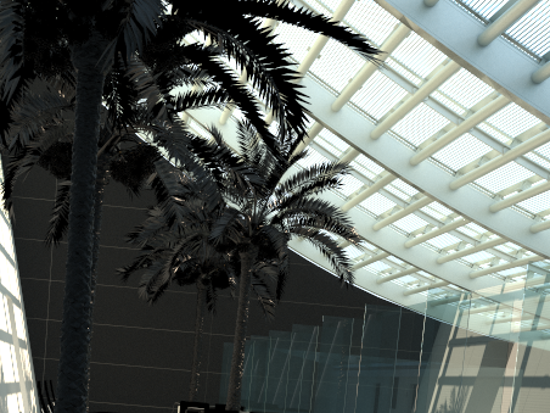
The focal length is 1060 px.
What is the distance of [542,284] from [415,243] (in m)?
18.4

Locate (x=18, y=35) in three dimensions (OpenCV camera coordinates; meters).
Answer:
(-1.84, -1.19, 8.09)

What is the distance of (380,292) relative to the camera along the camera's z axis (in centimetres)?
3495

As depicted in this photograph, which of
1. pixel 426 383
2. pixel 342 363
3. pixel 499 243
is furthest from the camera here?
pixel 499 243

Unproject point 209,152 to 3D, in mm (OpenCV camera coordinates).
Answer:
(-905, -708, 15332)

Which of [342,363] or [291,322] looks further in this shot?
[291,322]

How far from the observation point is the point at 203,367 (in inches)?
1346

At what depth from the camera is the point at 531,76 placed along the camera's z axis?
17.0 m

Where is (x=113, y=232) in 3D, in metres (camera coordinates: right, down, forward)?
(-5.08, 0.74, 34.37)

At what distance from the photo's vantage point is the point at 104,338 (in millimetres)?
33837

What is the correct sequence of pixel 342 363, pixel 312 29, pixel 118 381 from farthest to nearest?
pixel 118 381
pixel 342 363
pixel 312 29

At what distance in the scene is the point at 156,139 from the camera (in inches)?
617

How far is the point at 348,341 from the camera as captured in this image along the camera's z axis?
18.1 m

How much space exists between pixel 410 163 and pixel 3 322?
9719 millimetres

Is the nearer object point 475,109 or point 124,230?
point 475,109

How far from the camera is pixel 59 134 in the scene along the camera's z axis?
14.2m

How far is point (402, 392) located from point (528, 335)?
17.2 ft

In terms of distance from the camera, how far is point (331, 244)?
77.9ft

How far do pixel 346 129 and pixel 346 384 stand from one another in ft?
21.4

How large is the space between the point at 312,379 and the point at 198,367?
426 inches

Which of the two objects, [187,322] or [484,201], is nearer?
[484,201]

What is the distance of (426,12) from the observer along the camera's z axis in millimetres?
16853

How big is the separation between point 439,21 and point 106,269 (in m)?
19.4
